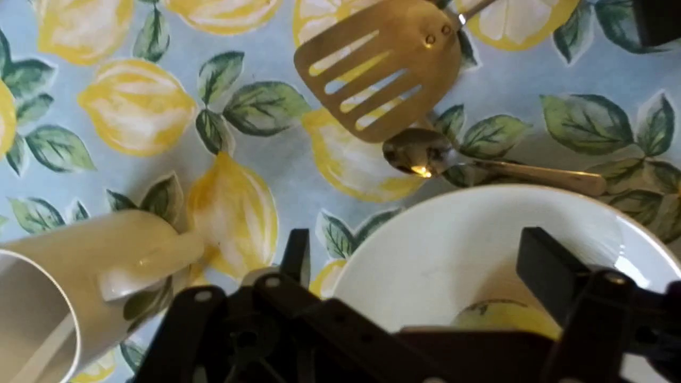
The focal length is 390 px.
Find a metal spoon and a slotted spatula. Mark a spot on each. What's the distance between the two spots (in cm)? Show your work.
Metal spoon: pixel (425, 151), depth ≈ 22.1 cm
Slotted spatula: pixel (383, 69), depth ≈ 21.6 cm
Difference in the image plane ≈ 5.1 cm
Depth difference = 22.1 - 21.6 = 0.5 cm
Distance = √(difference in the image plane² + depth difference²) = √(5.1² + 0.5²) = 5.1 cm
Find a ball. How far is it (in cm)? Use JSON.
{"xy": [508, 314], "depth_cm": 20.4}
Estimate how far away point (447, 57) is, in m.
0.222
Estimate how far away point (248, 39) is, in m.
0.245
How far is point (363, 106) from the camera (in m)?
0.214
